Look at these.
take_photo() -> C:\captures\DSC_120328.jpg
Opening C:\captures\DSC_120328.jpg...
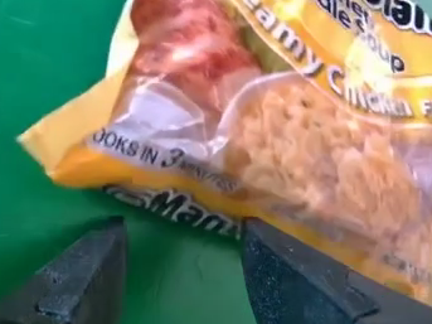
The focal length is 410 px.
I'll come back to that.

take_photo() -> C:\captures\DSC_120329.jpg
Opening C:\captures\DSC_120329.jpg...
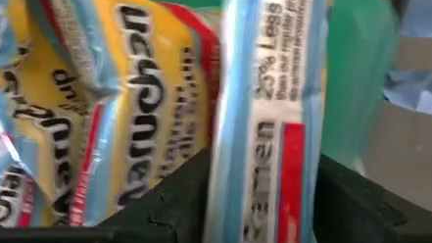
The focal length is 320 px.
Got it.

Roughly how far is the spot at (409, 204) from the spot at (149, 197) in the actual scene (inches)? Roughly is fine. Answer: Close to 2 inches.
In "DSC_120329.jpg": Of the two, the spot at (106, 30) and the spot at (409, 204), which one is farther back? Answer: The farther one is the spot at (106, 30).
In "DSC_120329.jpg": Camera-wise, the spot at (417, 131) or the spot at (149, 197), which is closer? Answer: Looks like the spot at (149, 197).
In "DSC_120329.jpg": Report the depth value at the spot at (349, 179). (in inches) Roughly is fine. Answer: The spot at (349, 179) sits about 3 inches away.
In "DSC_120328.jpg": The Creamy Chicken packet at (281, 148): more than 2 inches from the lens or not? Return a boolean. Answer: true
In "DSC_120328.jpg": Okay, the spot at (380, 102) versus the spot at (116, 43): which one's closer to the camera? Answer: The spot at (116, 43) is closer.
